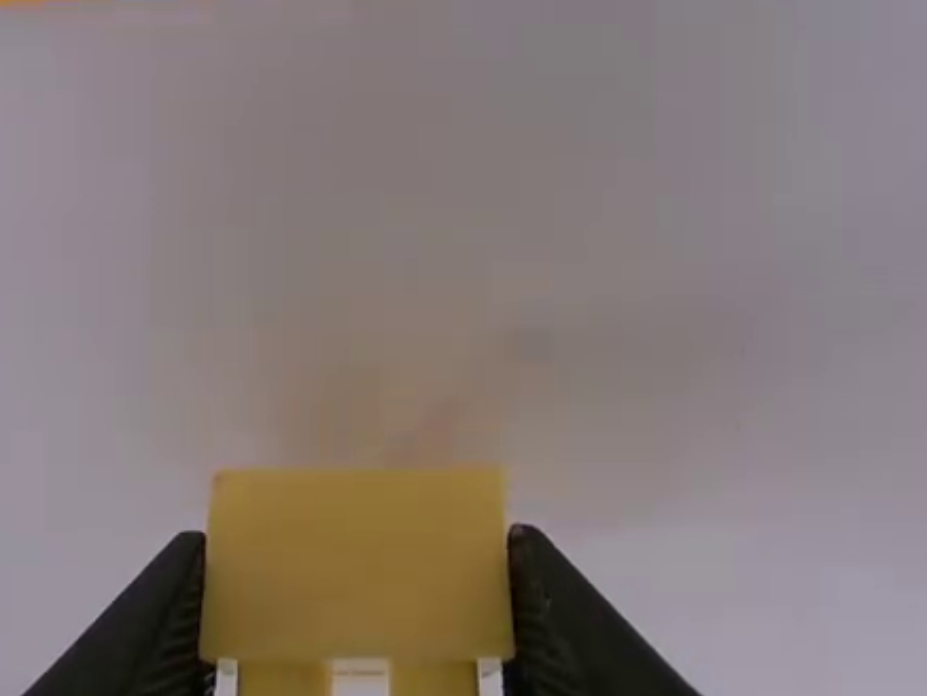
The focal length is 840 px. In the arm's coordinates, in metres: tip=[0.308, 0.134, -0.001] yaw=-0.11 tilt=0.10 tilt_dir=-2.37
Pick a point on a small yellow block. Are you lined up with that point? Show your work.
Small yellow block: at (355, 603)
Going straight down, the gripper lands at: (358, 576)
Gap right in the picture ≈ 0.001 m
Gap up in the picture ≈ 0.004 m
Picture right, in the arm's axes = (cos(yaw), sin(yaw)) = (cos(-0.11), sin(-0.11)) = (0.994, -0.110)
Picture up, in the arm's axes = (-sin(yaw), cos(yaw)) = (0.110, 0.994)
Move = gap right × picture right + gap up × picture up = 0.001 × (0.994, -0.110) + 0.004 × (0.110, 0.994) = (0.001, 0.004) m
Target = tip + move = (0.308, 0.134) + (0.001, 0.004) = (0.309, 0.138) m
Length of the move = √(0.001² + 0.004²) = 0.004 m
Lined up (within 0.02 m)? 0.004 < 0.02, so yes
